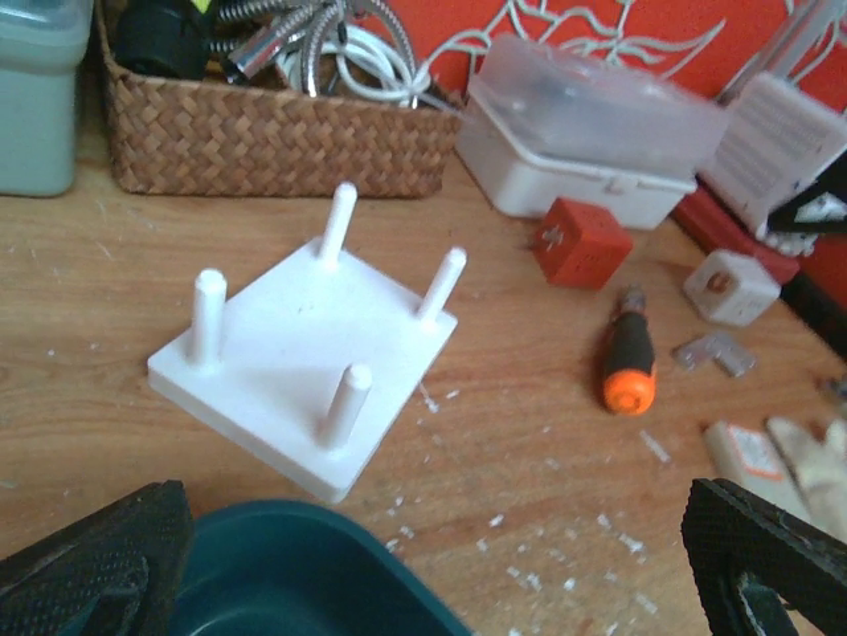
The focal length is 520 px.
Left of the end effector or right of it, where's the screwdriver at pixel (630, 358)?
Answer:
Right.
What forward advance puts the fingertips level with the teal tray at pixel (278, 569)? [centimeters]
Answer:
6.9 centimetres.
Check whether the end effector's approach axis comes within 5 centimetres of the teal tray at pixel (278, 569).
Answer:
No.
Would the gripper have to move left or right to meet the red cube at pixel (584, 244)?
Answer:
Right.
how far till the fingertips are even with the red cube at pixel (584, 244)
[centimeters]
Answer:
35.8 centimetres.
